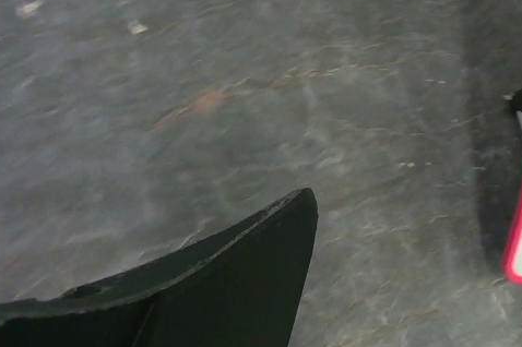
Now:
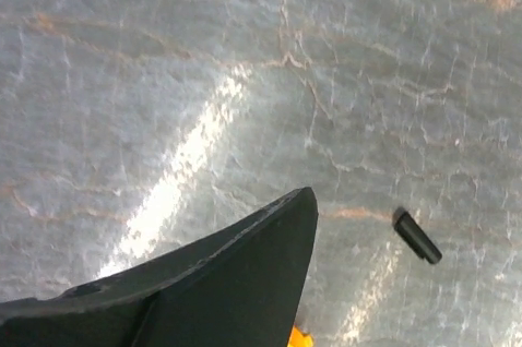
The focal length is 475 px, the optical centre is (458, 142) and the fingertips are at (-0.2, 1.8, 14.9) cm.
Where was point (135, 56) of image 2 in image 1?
out of view
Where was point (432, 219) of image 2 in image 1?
out of view
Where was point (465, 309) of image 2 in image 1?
out of view
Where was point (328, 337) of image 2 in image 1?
out of view
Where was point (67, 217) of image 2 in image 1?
out of view
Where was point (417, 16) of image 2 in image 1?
[107, 175]
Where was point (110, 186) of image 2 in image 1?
out of view
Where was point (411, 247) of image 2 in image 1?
out of view
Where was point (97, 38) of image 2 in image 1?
out of view
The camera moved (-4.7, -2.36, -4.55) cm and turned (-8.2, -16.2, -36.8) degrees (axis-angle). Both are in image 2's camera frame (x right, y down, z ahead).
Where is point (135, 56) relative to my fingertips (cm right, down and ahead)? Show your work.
Same point in image 1: out of view, so can't triangulate
Estimated depth ≈ 26.6 cm
Right of the camera ≈ -18.3 cm
Down from the camera ≈ -4.9 cm
Offset = (right, down, depth) - fingertips = (-18.3, -4.9, 26.6) - (-0.2, 1.8, 14.9) = (-18.1, -6.7, 11.7) cm
If I closed now, would that point be between the fingertips? no
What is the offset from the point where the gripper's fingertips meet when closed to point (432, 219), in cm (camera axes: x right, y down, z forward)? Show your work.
Same point in image 1: out of view, so can't triangulate
Estimated depth ≈ 33.4 cm
Right of the camera = (x - centre x) × depth / focal length = (432 - 458) × 33.4 / 475 = -1.8 cm
Down from the camera = (y - centre y) × depth / focal length = (219 - 142) × 33.4 / 475 = 5.4 cm
Offset = (right, down, depth) - fingertips = (-1.8, 5.4, 33.4) - (-0.2, 1.8, 14.9) = (-1.6, 3.6, 18.5) cm
If I closed now, would that point be between the fingertips? no
